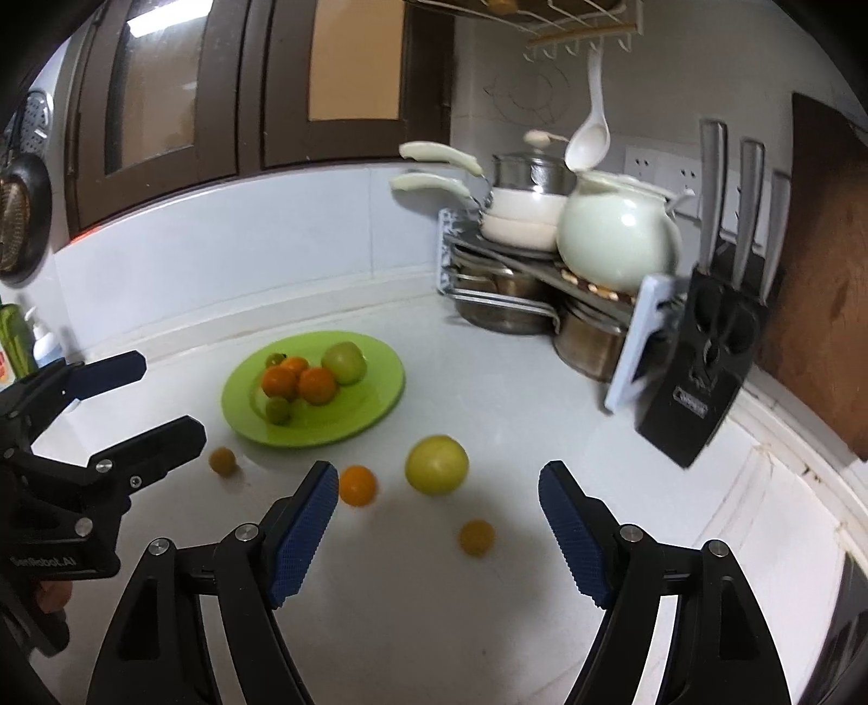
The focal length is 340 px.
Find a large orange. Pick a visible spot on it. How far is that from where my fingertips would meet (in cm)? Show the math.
Where the fingertips would meet: at (441, 465), depth: about 12.9 cm
Large orange: at (318, 388), depth: about 33.5 cm
Ahead = object depth - fingertip depth = 33.5 - 12.9 = 20.6 cm
Right of the fingertips: about -12.7 cm
Down from the fingertips: about -2.1 cm
Total distance = sqrt(ahead^2 + right^2 + down^2) = sqrt(20.6^2 + (-12.7)^2 + (-2.1)^2) = 24.3 cm
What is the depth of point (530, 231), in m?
0.423
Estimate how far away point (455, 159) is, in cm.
42.8
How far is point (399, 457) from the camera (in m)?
0.304
